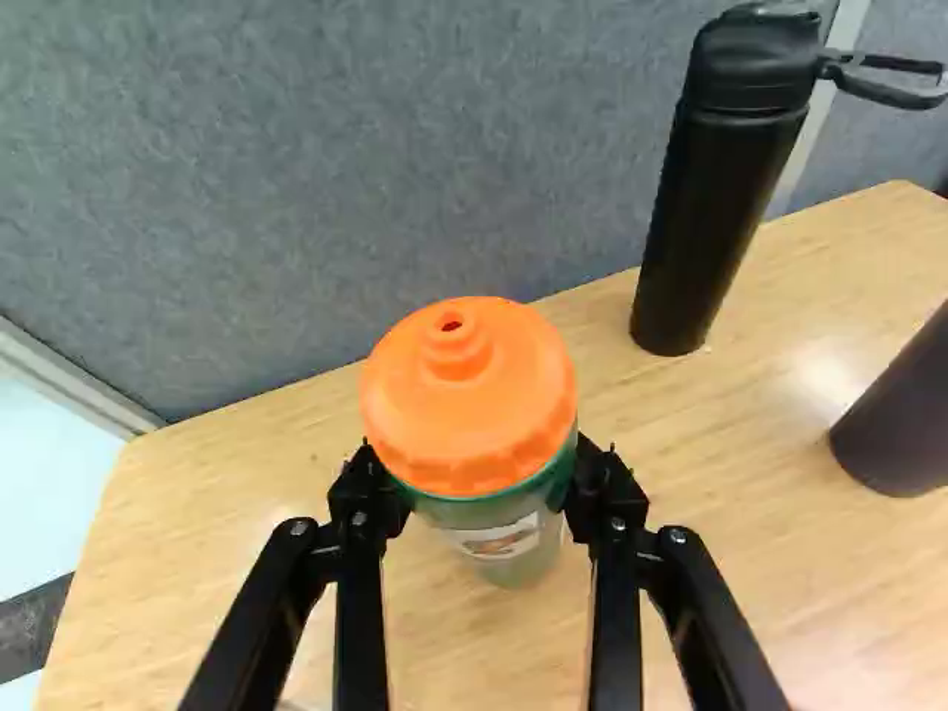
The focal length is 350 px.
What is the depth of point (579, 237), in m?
0.413
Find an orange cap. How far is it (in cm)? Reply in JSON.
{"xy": [468, 384], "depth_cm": 9.4}
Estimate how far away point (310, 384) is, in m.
0.415
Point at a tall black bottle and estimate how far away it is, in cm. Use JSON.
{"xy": [759, 58], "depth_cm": 17.3}
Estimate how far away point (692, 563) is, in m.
0.108
